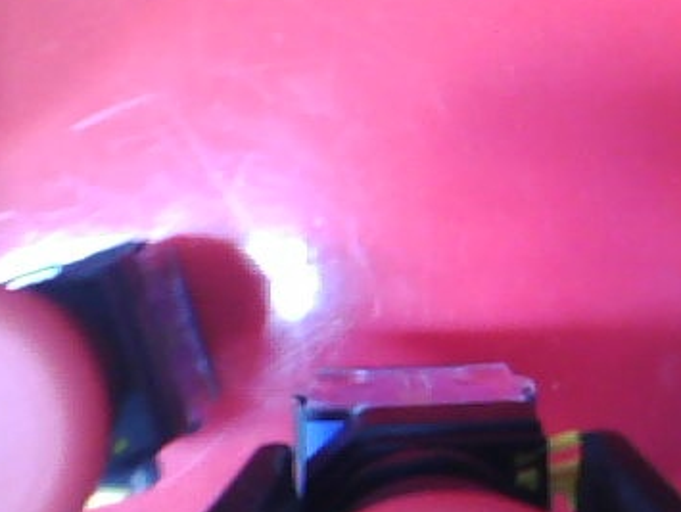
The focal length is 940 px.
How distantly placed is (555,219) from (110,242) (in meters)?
0.089

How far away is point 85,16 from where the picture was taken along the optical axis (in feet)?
0.632

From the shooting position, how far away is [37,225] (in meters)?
0.194

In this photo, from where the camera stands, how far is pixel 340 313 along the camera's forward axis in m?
0.191

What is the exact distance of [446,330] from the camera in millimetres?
190

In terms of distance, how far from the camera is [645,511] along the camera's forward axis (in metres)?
0.090

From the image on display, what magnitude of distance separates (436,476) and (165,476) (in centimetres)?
10.5

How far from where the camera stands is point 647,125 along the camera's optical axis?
187 millimetres

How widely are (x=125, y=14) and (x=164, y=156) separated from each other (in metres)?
0.029

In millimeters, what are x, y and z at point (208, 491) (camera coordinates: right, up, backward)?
(-26, -47, -193)

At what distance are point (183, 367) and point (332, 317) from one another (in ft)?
0.106

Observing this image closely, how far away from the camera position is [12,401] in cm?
11.5

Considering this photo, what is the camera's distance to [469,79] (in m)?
0.188

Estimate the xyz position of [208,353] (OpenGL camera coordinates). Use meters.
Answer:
(-0.026, -0.019, -0.191)

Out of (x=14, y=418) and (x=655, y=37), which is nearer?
(x=14, y=418)

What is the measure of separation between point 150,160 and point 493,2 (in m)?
0.075

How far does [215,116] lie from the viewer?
191 mm

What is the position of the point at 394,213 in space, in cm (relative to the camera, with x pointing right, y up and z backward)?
(1.1, 0.9, -19.0)

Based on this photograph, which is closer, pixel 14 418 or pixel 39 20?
pixel 14 418

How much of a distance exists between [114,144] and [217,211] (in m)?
0.024
